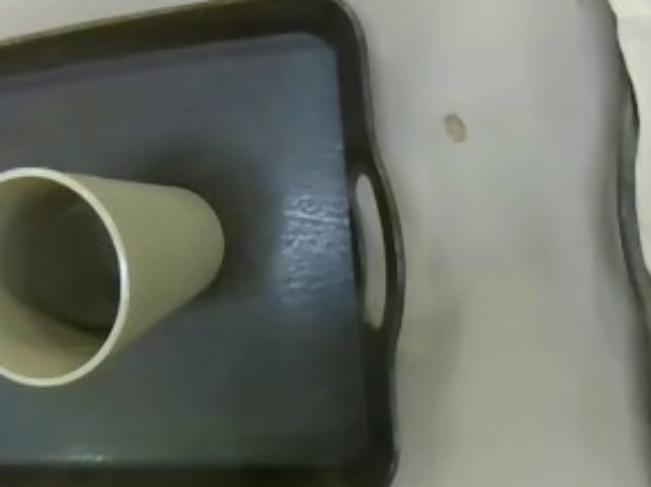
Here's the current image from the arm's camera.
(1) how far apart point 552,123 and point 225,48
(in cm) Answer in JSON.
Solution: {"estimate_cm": 19}
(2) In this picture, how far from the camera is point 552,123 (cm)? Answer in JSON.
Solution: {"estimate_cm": 44}
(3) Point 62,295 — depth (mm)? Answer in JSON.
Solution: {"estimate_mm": 467}
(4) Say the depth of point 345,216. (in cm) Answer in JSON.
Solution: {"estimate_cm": 45}
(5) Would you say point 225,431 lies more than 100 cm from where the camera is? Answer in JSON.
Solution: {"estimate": false}
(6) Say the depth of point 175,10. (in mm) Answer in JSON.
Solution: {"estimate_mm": 436}
